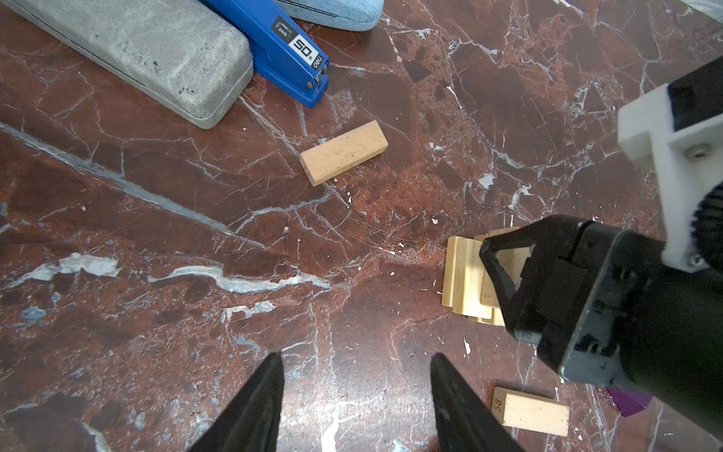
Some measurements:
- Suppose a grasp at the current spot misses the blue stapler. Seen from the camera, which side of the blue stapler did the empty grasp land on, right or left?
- Right
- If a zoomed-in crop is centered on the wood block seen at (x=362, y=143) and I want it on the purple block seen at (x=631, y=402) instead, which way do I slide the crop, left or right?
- Right
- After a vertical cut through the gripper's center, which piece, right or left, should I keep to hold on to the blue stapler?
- Left
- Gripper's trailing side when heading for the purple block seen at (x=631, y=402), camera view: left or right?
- Left
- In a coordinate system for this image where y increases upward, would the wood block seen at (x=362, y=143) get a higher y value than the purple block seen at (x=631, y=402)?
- Yes
